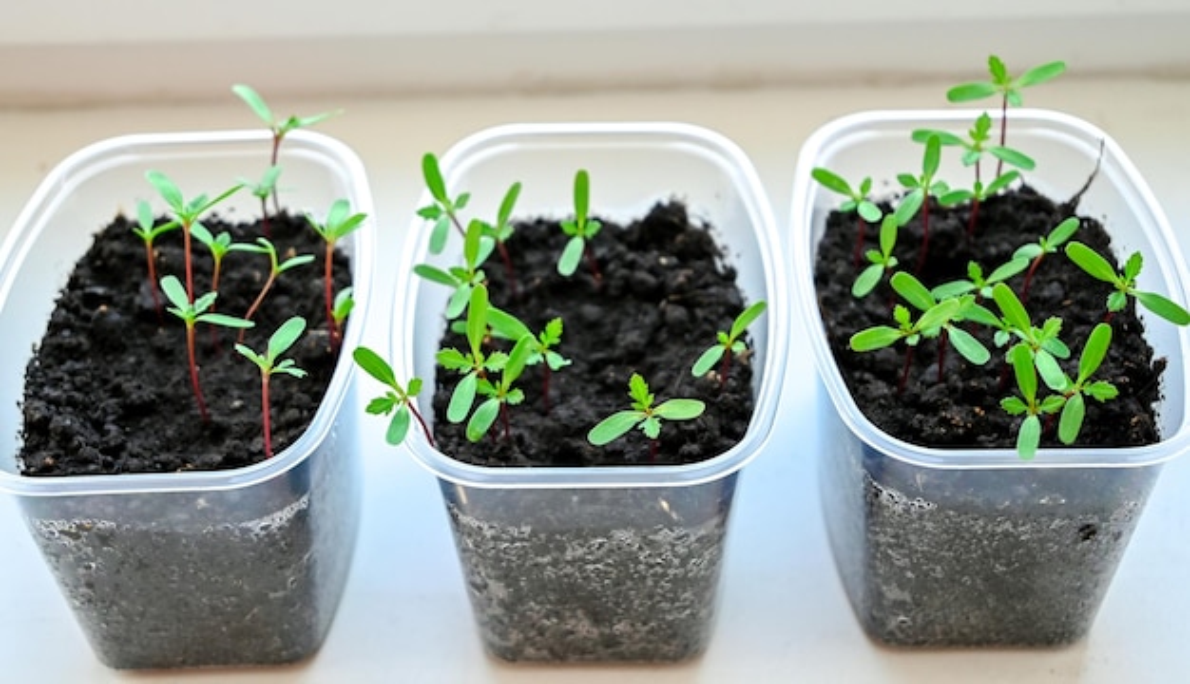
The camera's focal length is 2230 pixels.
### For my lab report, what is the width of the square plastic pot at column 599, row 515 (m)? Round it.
0.10

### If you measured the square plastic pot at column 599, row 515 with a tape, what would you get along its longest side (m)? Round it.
0.14

